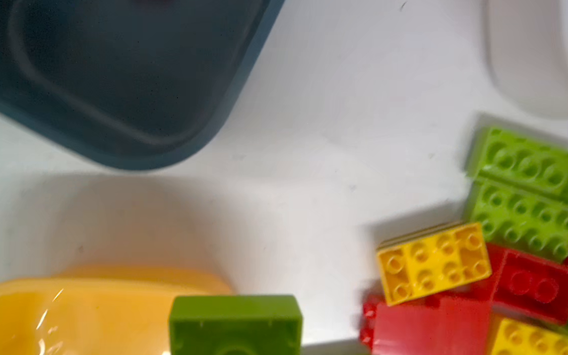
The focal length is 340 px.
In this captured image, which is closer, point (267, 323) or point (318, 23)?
point (267, 323)

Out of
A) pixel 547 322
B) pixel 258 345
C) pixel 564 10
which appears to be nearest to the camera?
pixel 258 345

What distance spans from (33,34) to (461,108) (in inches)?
10.78

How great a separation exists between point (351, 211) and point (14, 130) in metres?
0.223

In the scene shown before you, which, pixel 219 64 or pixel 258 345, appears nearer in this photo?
pixel 258 345

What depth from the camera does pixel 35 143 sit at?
7.87 inches

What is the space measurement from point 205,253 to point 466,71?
0.200 meters

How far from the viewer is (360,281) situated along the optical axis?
0.232 m

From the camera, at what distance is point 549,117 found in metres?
0.236

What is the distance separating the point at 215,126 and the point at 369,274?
5.66 inches

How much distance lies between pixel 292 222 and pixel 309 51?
10.2cm

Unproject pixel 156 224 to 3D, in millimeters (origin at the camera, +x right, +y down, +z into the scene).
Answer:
(-84, 29, 212)

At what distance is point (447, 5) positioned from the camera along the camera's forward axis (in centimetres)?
23.2

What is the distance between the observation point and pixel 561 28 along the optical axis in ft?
0.566

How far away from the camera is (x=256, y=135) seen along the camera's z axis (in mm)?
219

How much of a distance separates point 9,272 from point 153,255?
3.78 inches

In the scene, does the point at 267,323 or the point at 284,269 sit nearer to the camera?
the point at 267,323

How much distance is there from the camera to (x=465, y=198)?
0.239 metres

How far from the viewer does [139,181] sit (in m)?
0.209

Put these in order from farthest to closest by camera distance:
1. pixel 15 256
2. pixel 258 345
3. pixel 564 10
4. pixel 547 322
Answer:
pixel 547 322, pixel 15 256, pixel 564 10, pixel 258 345

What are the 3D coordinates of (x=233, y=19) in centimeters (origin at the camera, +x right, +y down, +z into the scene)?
(-3.3, -9.2, 21.1)

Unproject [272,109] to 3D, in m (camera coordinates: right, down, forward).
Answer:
(-0.009, -0.041, 0.220)

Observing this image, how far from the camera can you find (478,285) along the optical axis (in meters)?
0.228
